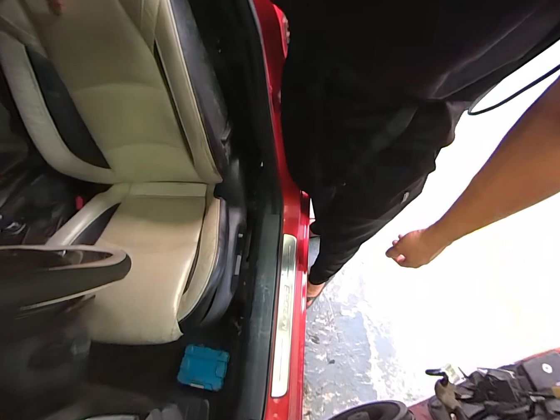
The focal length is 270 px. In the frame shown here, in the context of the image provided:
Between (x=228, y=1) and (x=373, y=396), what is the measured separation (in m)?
1.30

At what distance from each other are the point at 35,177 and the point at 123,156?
0.23 m

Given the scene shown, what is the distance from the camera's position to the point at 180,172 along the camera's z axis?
96.7 centimetres

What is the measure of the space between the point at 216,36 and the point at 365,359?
1201mm

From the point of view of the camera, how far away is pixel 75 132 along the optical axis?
2.464 ft

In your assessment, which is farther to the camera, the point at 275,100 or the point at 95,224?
the point at 95,224

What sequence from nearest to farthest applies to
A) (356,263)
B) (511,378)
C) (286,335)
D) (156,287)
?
(511,378) < (156,287) < (286,335) < (356,263)

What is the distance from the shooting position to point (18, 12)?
1.940 feet

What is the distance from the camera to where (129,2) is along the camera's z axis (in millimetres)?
535

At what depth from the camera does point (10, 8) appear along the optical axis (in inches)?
22.81

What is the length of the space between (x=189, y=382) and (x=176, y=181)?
0.66 m

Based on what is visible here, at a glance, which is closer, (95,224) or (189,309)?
(189,309)

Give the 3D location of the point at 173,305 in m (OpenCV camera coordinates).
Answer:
(-0.281, 0.253, 0.711)

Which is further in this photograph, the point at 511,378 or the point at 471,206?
the point at 511,378

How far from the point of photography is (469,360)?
3.395 ft

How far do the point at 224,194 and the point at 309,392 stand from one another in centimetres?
82.2

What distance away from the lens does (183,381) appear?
83.8cm

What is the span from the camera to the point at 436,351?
1058 millimetres

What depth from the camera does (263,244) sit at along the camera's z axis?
36.49 inches

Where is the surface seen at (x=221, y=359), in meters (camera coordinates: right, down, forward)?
(-0.188, 0.484, 0.874)

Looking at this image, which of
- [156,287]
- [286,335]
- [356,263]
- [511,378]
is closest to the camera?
[511,378]

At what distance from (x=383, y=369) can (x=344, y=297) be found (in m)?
0.29

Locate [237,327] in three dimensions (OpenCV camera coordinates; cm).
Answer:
(-14.7, 40.4, 92.9)
